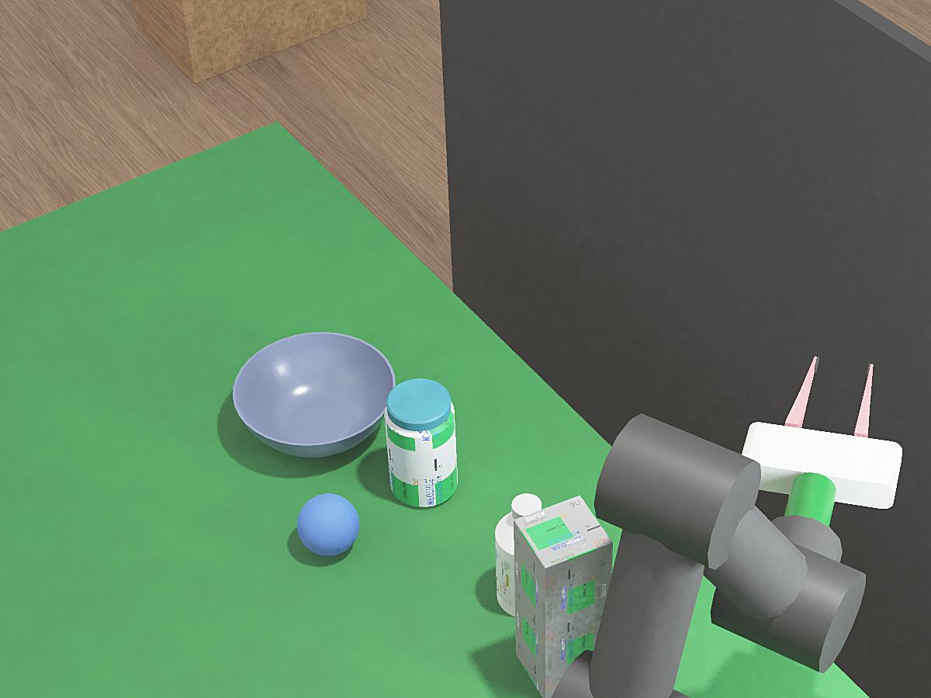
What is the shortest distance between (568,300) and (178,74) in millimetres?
1810

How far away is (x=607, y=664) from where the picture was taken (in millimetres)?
1634

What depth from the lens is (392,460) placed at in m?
2.008

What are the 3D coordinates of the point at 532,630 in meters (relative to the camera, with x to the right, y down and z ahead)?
(0.066, 0.275, 1.804)

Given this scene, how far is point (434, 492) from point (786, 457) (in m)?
0.409

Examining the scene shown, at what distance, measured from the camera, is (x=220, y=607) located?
1.946 m

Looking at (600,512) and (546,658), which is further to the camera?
(546,658)

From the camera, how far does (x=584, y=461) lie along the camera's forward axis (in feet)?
6.841

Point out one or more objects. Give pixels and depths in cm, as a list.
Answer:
- jar [421,443]: 196.5 cm
- ball [328,524]: 194.9 cm

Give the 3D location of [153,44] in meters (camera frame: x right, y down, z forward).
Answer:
(-0.726, -0.708, 4.297)

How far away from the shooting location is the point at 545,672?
181.0 cm

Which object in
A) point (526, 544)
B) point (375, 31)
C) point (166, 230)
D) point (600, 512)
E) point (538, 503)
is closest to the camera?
point (600, 512)

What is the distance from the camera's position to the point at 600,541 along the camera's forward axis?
172.3 cm

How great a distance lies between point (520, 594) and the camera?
5.914ft

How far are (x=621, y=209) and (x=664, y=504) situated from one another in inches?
37.44

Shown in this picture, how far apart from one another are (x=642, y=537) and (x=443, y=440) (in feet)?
1.446

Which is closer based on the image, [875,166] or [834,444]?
[834,444]

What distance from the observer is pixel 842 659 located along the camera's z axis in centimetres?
242.6
